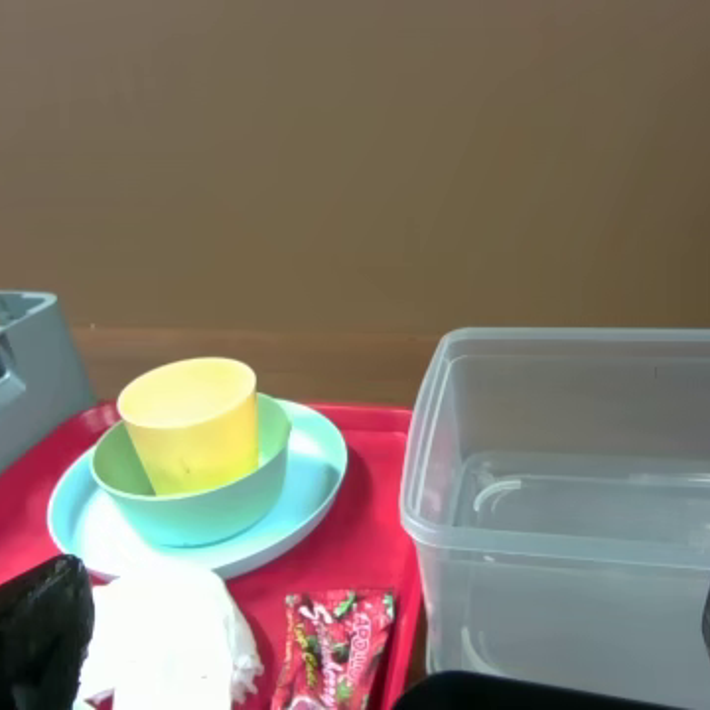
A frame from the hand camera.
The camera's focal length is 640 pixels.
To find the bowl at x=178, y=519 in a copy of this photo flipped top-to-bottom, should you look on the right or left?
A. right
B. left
B.

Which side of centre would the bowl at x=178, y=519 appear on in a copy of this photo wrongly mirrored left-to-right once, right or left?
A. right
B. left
A.

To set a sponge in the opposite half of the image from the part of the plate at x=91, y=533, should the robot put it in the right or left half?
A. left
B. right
B.

